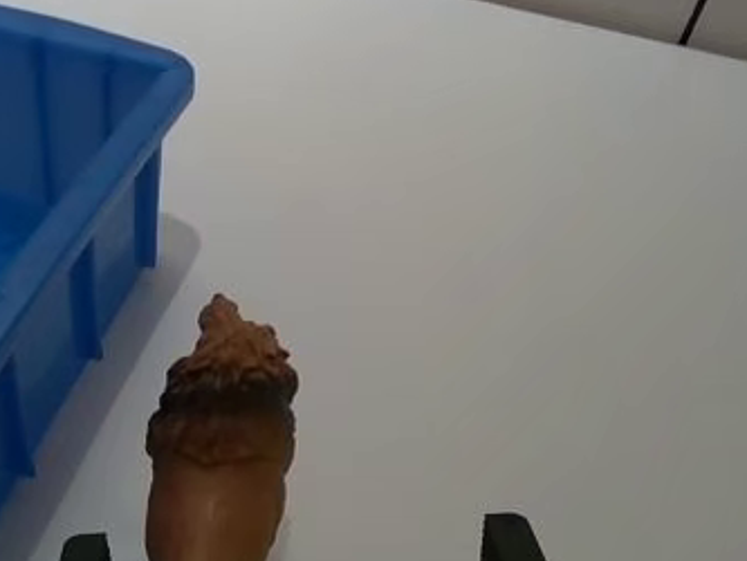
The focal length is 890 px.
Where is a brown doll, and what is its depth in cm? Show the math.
Pixel: (216, 481)
Endpoints: (148, 522), (277, 533)
Size in pixels = √((277 - 148)² + (533 - 522)²) = 129 px
Actual size ≈ 2.9 cm
Depth = focal length × actual size / size in pixels = 890 × 2.9 / 129 = 20.0 cm
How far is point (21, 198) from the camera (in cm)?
32.3
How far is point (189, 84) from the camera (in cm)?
27.0
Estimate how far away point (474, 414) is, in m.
0.289
